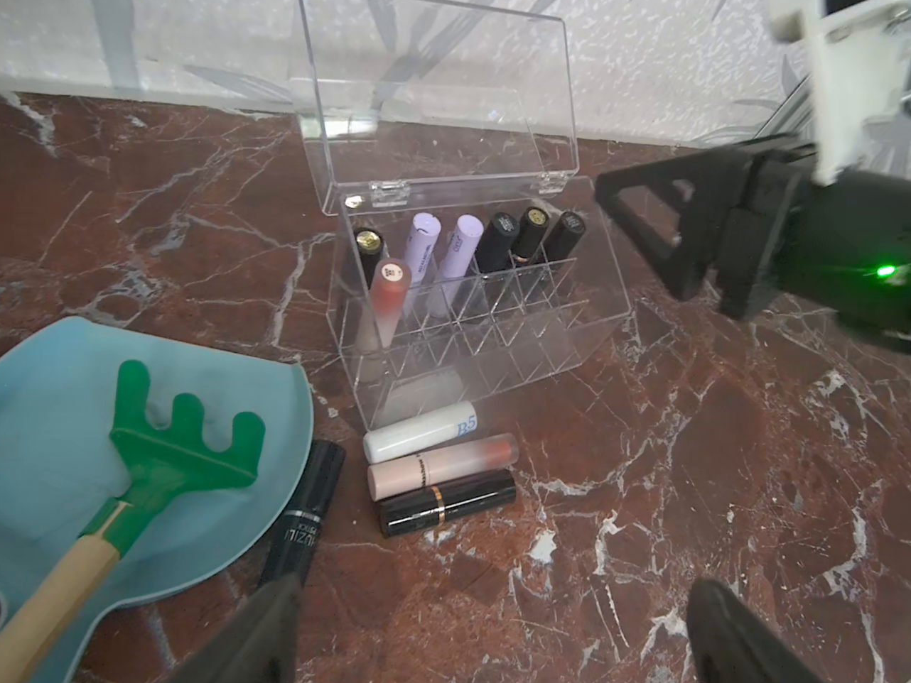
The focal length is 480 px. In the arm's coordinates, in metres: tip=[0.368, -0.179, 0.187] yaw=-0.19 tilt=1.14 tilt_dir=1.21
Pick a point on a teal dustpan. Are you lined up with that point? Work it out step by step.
Teal dustpan: pixel (21, 469)
Spot straight below the gripper: (362, 672)
Gap right in the image ~ -0.167 m
Gap up in the image ~ 0.070 m
Image right, in the arm's axes = (cos(yaw), sin(yaw)) = (cos(-0.19), sin(-0.19)) = (0.982, -0.189)
Image up, in the arm's axes = (-sin(yaw), cos(yaw)) = (0.189, 0.982)
Move = gap right * image right + gap up * image up = -0.167 * (0.982, -0.189) + 0.070 * (0.189, 0.982) = (-0.151, 0.100) m
New position = tip + move = (0.368, -0.179) + (-0.151, 0.100) = (0.217, -0.079) m
Length of the move = sqrt((-0.151)**2 + 0.100**2) = 0.181 m
Lined up (within 0.02 m)? 0.181 >= 0.02, so no
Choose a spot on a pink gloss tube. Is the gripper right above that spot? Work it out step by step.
Pink gloss tube: pixel (424, 469)
Spot straight below the gripper: (362, 672)
Gap right in the image ~ 0.019 m
Gap up in the image ~ 0.089 m
Image right, in the arm's axes = (cos(yaw), sin(yaw)) = (cos(-0.19), sin(-0.19)) = (0.982, -0.189)
Image up, in the arm's axes = (-sin(yaw), cos(yaw)) = (0.189, 0.982)
Move = gap right * image right + gap up * image up = 0.019 * (0.982, -0.189) + 0.089 * (0.189, 0.982) = (0.035, 0.084) m
New position = tip + move = (0.368, -0.179) + (0.035, 0.084) = (0.403, -0.095) m
Length of the move = sqrt(0.035**2 + 0.084**2) = 0.091 m
Lined up (within 0.02 m)? 0.091 >= 0.02, so no
